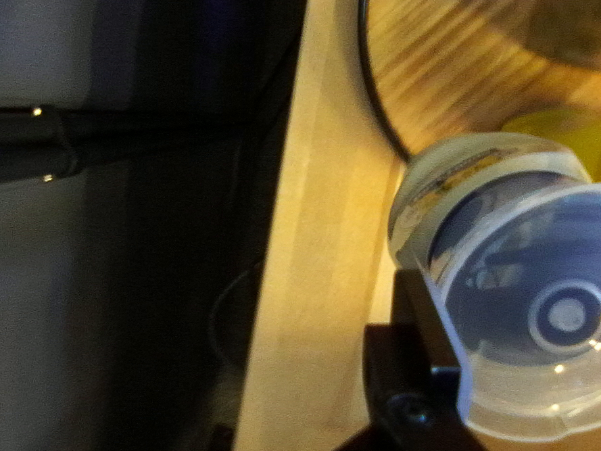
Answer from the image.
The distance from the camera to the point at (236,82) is 1092 mm.
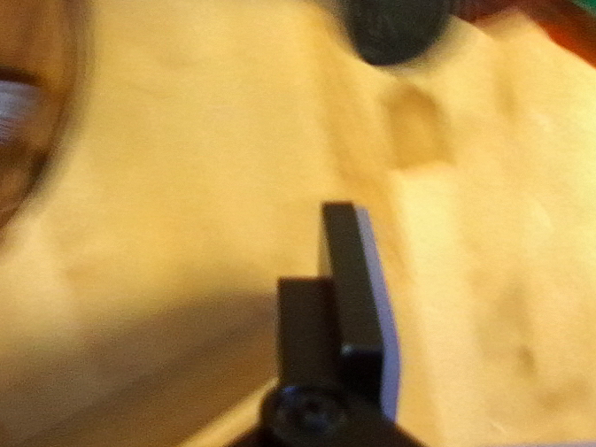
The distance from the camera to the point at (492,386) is 518 mm.
